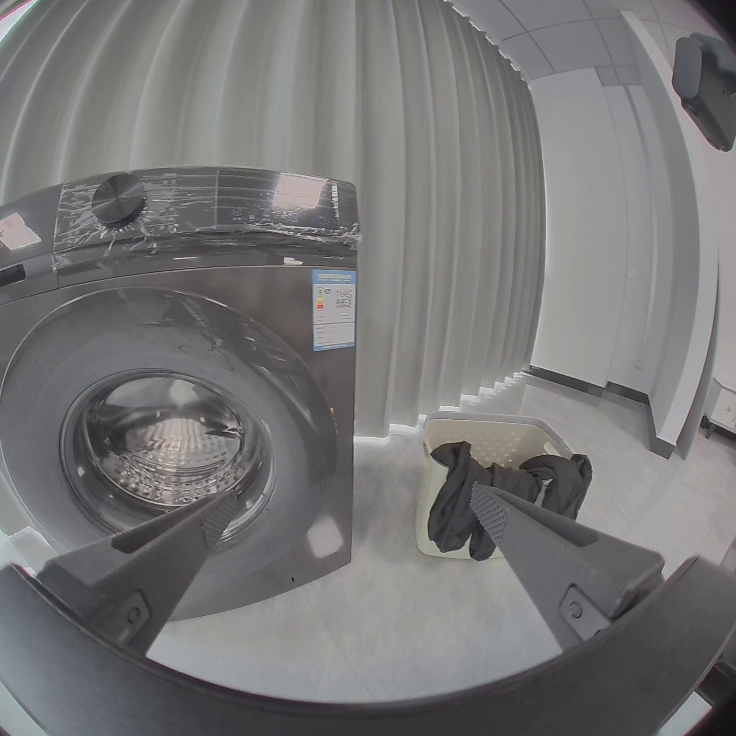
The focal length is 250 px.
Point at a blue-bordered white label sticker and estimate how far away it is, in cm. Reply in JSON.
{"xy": [334, 287], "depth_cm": 32.9}
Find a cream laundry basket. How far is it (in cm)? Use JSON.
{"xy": [500, 438], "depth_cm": 67.1}
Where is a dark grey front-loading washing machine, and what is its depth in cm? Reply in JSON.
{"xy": [155, 330], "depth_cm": 21.4}
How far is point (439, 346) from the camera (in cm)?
121.0
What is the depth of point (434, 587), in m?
0.490
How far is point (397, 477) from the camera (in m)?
0.907
